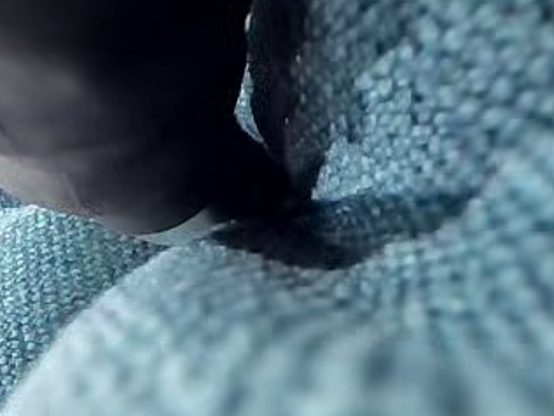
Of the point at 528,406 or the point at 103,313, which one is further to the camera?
the point at 103,313

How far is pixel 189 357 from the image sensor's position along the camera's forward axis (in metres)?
0.05

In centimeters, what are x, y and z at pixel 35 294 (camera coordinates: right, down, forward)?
(-3.8, 1.4, 8.1)

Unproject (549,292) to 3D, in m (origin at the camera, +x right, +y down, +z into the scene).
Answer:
(0.021, 0.007, 0.042)

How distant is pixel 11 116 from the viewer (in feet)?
0.21

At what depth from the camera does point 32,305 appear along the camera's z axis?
0.08 meters

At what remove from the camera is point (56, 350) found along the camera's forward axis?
59 millimetres

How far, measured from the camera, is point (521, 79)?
0.148 feet

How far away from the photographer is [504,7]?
44mm

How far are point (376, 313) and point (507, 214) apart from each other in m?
0.01

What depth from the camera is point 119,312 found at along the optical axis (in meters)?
0.06

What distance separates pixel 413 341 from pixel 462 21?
0.03 meters

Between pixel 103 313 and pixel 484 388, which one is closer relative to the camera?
pixel 484 388

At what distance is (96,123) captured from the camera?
0.07 m

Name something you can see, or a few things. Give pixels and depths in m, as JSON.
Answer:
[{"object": "fabric", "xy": [500, 306], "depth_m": 0.043}, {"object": "cover", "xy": [553, 306], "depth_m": 0.041}]
